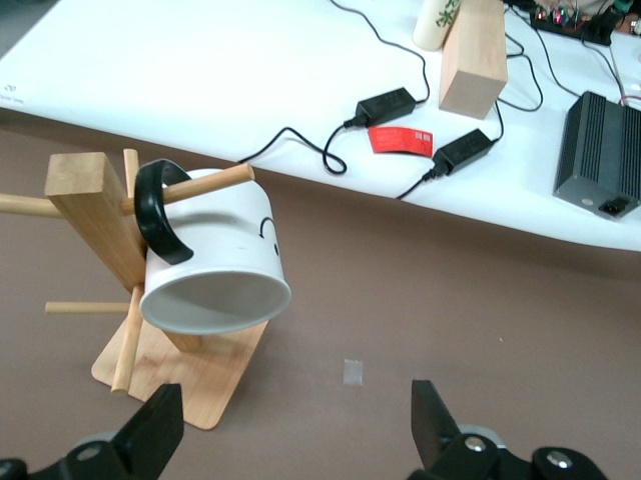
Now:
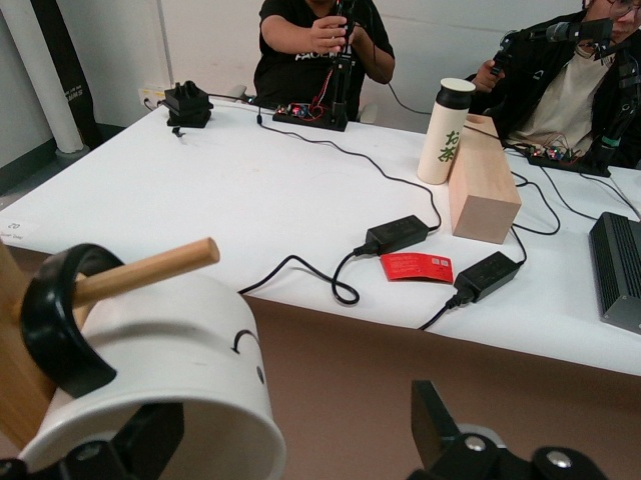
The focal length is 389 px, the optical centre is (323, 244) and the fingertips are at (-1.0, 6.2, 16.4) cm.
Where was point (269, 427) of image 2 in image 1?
[283, 286]
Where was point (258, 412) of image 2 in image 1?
[277, 278]
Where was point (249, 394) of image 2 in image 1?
[272, 267]
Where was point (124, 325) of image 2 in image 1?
[189, 214]
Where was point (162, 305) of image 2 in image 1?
[212, 200]
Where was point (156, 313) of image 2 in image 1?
[208, 206]
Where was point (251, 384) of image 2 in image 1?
[272, 259]
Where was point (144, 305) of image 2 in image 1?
[199, 201]
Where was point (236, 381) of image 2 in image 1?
[264, 259]
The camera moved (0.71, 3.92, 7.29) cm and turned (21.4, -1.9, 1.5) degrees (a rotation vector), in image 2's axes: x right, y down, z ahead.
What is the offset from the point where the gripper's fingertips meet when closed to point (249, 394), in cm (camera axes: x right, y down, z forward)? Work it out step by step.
In image 1: (272, 267)
Lens distortion: small
Without the rotation = (272, 267) rotated by (-21.4, 1.9, -1.5) degrees = (284, 425)
Shift in x = 284 − 249 = 35 px
Pixels from centre = 284 − 323 = -39 px
Depth = (focal length × move right − pixels from centre × move ahead) ÷ shift = (389 × 0.71 − (-39) × 7.29) ÷ 35 = (276.19 − (-284.31)) ÷ 35 = 560.5 ÷ 35 = 16.0 cm
Right of the camera = (x − centre x) × depth ÷ focal length = (249 − 323) × 16.0 ÷ 389 = -3.0 cm
Down from the camera = (y − centre y) × depth ÷ focal length = (394 − 244) × 16.0 ÷ 389 = 6.2 cm
Offset = (right, down, depth) − fingertips = (-3.0, 6.2, 16.0) − (-1.0, 6.2, 16.4) = (-2.0, 0.0, -0.4) cm
Between the fingers? maybe
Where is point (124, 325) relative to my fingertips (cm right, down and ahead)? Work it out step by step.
In image 1: (189, 214)
Lens distortion: small
Without the rotation = (189, 214) rotated by (-21.4, 1.9, -1.5) degrees = (199, 366)
Shift in x = 199 − 124 = 75 px
Pixels from centre = 199 − 323 = -124 px
Depth = (focal length × move right − pixels from centre × move ahead) ÷ shift = (389 × 0.71 − (-124) × 7.29) ÷ 75 = (276.19 − (-903.96)) ÷ 75 = 1180.15 ÷ 75 = 15.7 cm
Right of the camera = (x − centre x) × depth ÷ focal length = (124 − 323) × 15.7 ÷ 389 = -8.0 cm
Down from the camera = (y − centre y) × depth ÷ focal length = (325 − 244) × 15.7 ÷ 389 = 3.3 cm
Offset = (right, down, depth) − fingertips = (-8.0, 3.3, 15.7) − (-1.0, 6.2, 16.4) = (-7.0, -2.9, -0.7) cm
Between the fingers? no
